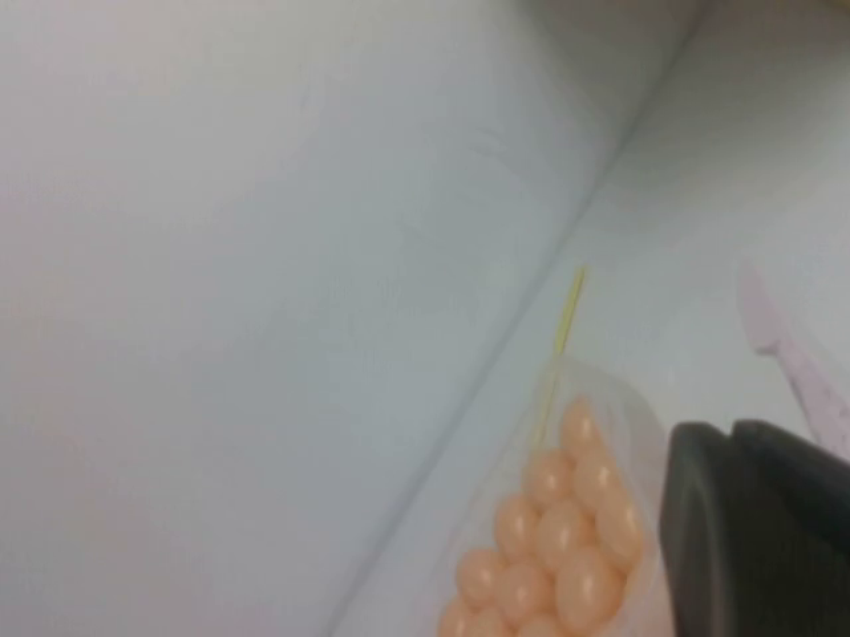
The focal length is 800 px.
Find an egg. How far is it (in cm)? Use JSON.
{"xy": [482, 564], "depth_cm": 54.5}
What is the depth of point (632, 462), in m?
0.441
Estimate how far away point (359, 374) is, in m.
0.691
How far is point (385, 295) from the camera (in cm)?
66.8
